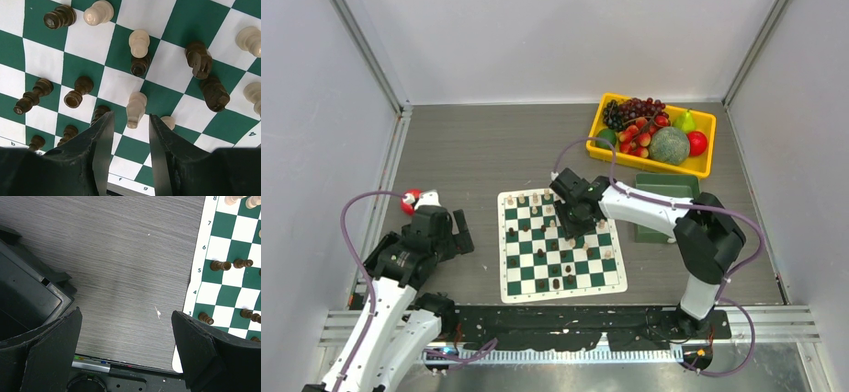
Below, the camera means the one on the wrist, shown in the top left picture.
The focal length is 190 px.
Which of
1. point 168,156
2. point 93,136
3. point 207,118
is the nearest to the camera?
point 168,156

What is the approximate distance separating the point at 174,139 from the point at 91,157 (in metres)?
0.042

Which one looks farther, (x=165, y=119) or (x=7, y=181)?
(x=165, y=119)

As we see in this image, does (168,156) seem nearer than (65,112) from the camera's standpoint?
Yes

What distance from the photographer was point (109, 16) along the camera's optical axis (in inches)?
5.42

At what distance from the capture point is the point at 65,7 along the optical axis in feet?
0.462

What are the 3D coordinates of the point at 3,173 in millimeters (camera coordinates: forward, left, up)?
(32, 21, -13)

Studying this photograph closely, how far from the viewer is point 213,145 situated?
19.9 centimetres

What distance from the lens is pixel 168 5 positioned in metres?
0.134

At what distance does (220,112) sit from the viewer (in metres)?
0.175

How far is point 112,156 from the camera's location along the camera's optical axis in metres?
0.233

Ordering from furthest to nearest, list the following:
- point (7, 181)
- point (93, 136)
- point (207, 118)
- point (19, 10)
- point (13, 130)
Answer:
point (13, 130) > point (207, 118) > point (19, 10) > point (93, 136) > point (7, 181)

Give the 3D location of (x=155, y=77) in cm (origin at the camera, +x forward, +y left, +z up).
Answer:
(16.6, -2.2, 1.8)

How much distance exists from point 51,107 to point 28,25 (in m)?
0.084

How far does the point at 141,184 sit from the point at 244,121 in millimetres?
152

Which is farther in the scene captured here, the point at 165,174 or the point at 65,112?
the point at 65,112

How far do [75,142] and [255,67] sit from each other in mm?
144

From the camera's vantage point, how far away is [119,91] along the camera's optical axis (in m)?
0.180

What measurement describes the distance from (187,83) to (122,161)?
0.421ft

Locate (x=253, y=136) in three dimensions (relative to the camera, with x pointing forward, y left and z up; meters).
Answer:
(0.184, -0.120, -0.037)

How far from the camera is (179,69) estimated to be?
0.159m

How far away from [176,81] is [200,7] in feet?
0.194

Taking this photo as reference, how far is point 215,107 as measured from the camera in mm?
131
